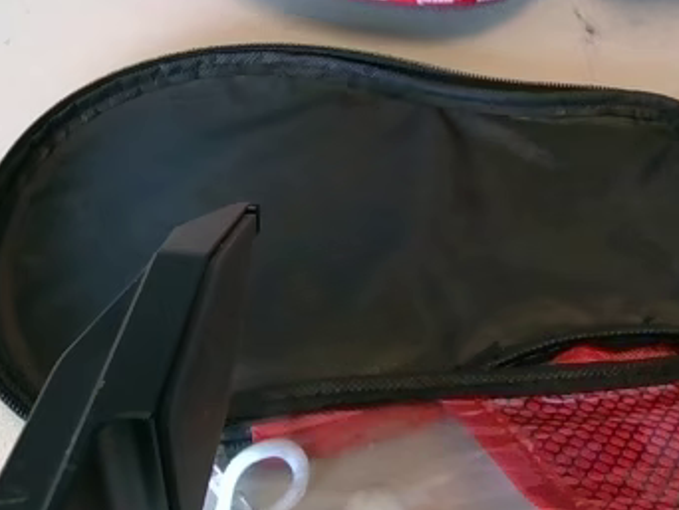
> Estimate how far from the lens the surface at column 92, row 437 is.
Roughly 79 millimetres.
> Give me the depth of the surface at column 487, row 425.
Roughly 233 millimetres.
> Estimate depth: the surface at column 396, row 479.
Roughly 231 millimetres.
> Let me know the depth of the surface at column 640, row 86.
Roughly 318 millimetres.
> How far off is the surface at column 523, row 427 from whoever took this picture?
Roughly 230 millimetres.
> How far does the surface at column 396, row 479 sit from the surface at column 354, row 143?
Roughly 124 millimetres.
